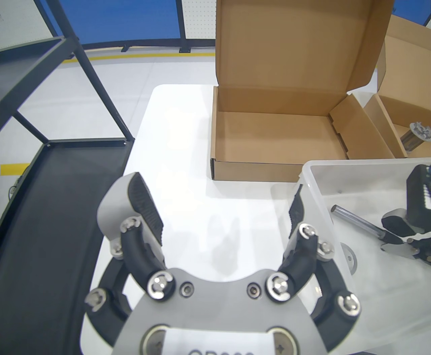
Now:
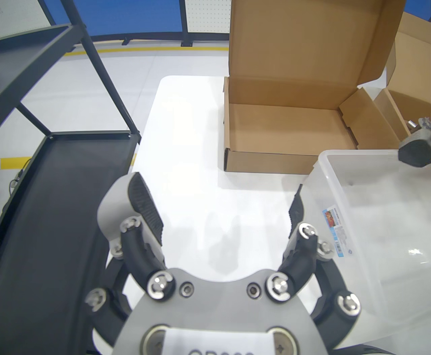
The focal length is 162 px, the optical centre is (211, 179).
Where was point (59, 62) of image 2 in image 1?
[57, 70]
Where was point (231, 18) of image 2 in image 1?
[218, 29]
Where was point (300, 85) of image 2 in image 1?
[289, 93]
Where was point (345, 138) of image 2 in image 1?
[335, 144]
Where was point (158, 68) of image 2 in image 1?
[157, 74]
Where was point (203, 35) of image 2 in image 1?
[201, 41]
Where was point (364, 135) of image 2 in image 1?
[354, 142]
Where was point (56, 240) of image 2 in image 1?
[51, 248]
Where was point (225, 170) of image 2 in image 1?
[213, 179]
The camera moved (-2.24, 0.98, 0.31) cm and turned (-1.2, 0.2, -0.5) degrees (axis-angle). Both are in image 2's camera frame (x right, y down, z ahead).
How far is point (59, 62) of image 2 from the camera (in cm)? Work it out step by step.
Same point in image 1: (57, 70)
Lens distortion: too large to triangulate
Depth ≈ 181.4 cm
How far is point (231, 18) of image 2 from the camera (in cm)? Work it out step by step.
Same point in image 1: (218, 29)
Lens distortion: too large to triangulate
Depth ≈ 27.1 cm
